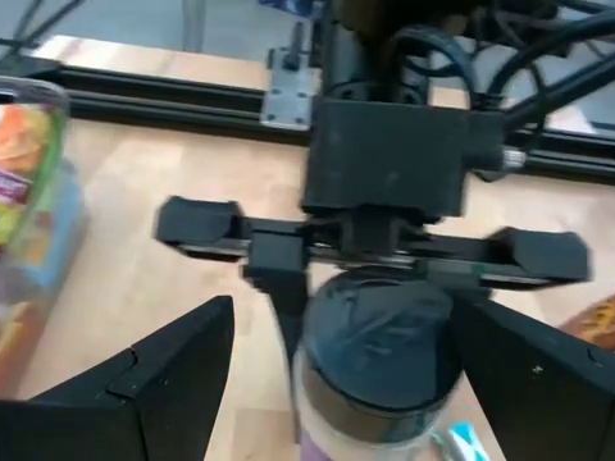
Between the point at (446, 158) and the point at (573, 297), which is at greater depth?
The point at (573, 297)
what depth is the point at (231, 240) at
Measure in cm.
17.9 cm
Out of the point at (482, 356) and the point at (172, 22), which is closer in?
The point at (482, 356)
